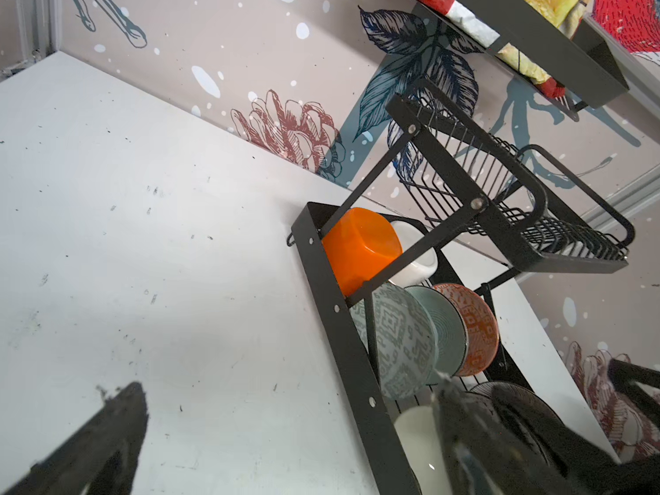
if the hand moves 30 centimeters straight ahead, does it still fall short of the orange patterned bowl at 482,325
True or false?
false
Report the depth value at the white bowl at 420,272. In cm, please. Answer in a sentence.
That's 46.4 centimeters.
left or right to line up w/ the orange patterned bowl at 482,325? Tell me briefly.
Easy: right.
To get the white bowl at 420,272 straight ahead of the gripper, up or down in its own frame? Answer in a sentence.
To aim directly at the white bowl at 420,272, the end effector must shift, in its own frame, down.
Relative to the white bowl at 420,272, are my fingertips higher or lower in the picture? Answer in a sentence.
In the picture, the fingertips appear lower than the white bowl at 420,272.
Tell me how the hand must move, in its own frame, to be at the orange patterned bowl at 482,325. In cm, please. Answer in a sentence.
Move 24.4 centimeters right, 18.2 centimeters down and 21.3 centimeters forward.
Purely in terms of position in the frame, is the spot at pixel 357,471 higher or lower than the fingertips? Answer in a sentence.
The spot at pixel 357,471 is lower in the frame.
